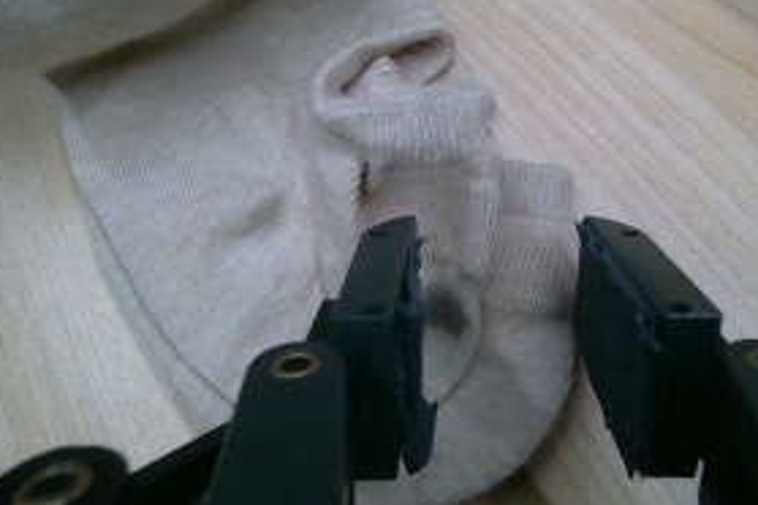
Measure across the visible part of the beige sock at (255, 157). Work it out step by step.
Actual span ≈ 8.6 cm
Edge pixels: (104, 265), (443, 25)
Span in pixels = √((443 - 104)² + (265 - 25)²) = 415 px
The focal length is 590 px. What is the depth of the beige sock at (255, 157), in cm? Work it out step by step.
Depth = focal length · actual span / span in pixels = 590 · 8.6 / 415 = 12.2 cm
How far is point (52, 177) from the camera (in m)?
0.130
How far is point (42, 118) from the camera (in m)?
0.137
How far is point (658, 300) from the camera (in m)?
0.068
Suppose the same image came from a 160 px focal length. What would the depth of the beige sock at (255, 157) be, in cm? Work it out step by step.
Depth = focal length · actual span / span in pixels = 160 · 8.6 / 415 = 3.3 cm
